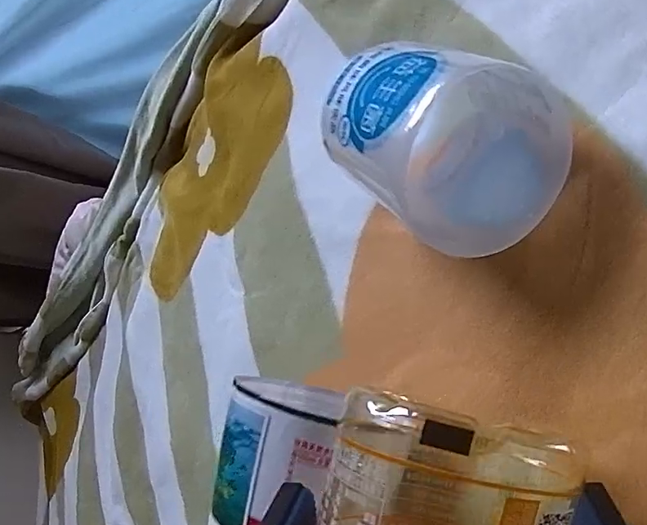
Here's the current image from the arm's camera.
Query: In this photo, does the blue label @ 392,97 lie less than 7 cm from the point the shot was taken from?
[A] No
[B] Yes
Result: [A] No
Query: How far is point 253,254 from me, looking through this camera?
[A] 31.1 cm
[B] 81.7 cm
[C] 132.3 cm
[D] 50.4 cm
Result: [A] 31.1 cm
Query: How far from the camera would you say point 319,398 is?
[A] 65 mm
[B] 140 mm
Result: [B] 140 mm
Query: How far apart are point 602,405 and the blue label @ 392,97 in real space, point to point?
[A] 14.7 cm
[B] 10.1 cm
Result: [B] 10.1 cm
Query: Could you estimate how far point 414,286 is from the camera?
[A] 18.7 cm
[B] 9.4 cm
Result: [A] 18.7 cm
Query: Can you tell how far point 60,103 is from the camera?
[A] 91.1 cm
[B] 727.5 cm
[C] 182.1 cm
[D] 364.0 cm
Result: [A] 91.1 cm
